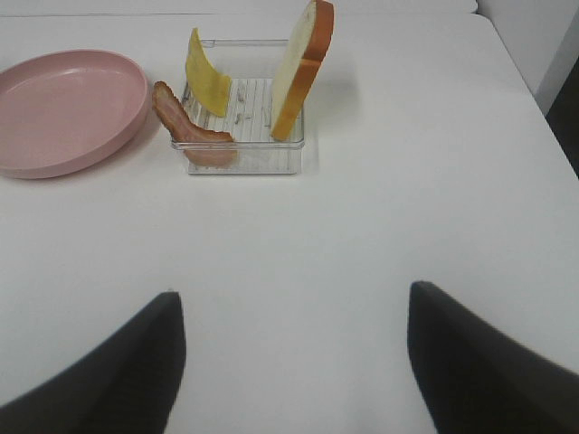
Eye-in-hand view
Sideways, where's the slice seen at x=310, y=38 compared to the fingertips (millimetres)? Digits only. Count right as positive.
+25

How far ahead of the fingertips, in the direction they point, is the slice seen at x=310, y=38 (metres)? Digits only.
0.324

